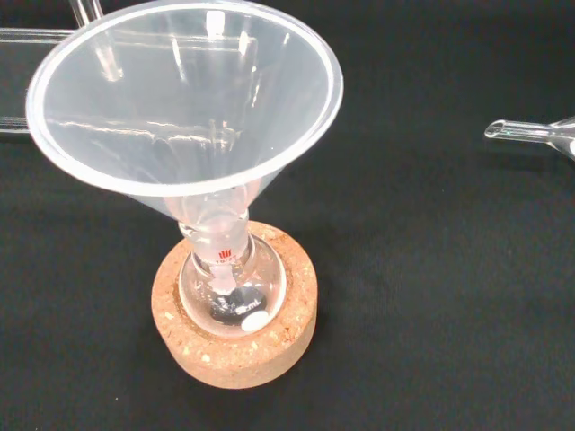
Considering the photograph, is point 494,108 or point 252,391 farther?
point 494,108

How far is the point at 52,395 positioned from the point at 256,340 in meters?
0.10

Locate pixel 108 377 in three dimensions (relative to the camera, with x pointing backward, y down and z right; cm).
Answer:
(-26.8, 7.8, -8.8)

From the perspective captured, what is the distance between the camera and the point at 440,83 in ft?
1.25

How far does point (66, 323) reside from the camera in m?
0.28

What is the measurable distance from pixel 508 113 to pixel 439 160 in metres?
0.06

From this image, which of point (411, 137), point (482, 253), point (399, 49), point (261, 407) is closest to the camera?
point (261, 407)

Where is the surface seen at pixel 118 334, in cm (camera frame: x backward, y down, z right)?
(-28.1, 6.0, -8.7)

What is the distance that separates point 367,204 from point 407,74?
0.12m

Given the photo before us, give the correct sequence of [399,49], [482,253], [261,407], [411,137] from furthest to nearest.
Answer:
[399,49] → [411,137] → [482,253] → [261,407]

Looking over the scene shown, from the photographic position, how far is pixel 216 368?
0.24 meters

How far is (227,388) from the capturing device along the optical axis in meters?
0.26

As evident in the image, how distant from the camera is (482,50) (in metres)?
0.40

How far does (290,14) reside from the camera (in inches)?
16.90

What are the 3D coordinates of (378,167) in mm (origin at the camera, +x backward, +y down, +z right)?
(-339, -30, 55)

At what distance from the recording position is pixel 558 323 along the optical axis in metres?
0.28

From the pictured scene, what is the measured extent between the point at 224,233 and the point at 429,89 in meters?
0.23

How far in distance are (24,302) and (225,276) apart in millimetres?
131

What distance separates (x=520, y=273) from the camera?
295 millimetres

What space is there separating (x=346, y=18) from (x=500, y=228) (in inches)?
8.25

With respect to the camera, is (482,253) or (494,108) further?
(494,108)

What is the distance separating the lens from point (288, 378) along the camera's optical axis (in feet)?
0.87

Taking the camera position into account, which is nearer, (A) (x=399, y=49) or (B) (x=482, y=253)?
(B) (x=482, y=253)
